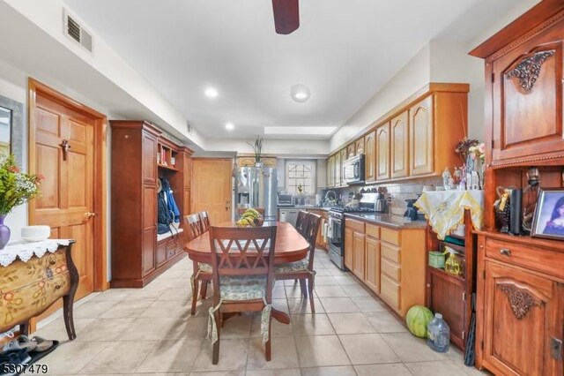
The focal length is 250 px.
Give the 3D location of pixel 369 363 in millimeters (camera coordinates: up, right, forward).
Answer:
(-1208, 605, 1730)

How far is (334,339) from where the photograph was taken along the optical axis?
2.01 m

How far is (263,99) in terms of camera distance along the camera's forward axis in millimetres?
3520

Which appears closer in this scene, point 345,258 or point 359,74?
point 359,74

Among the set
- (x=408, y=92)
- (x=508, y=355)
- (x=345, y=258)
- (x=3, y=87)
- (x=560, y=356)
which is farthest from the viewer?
(x=345, y=258)

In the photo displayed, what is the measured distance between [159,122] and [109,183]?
3.52 ft

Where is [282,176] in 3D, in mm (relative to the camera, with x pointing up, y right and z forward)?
(276, 11, 6285)

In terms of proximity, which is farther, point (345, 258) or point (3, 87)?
point (345, 258)

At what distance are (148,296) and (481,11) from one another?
13.3 ft

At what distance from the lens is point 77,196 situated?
107 inches

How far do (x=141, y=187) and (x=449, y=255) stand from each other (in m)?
3.32

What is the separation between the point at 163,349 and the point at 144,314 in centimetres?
71

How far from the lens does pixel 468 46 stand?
2.25 m

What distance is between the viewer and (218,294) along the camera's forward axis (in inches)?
69.1

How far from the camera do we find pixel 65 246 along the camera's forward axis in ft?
6.27

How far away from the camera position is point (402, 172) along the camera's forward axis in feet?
9.20

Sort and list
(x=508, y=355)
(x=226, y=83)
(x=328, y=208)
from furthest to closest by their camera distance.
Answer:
(x=328, y=208), (x=226, y=83), (x=508, y=355)

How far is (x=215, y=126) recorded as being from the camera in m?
4.93

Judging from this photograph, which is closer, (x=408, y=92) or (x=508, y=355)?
(x=508, y=355)

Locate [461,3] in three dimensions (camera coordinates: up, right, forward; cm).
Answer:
(130, 126, 176)

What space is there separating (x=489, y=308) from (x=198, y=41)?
2934mm

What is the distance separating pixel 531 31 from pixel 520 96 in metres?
0.33

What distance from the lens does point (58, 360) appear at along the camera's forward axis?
1740mm
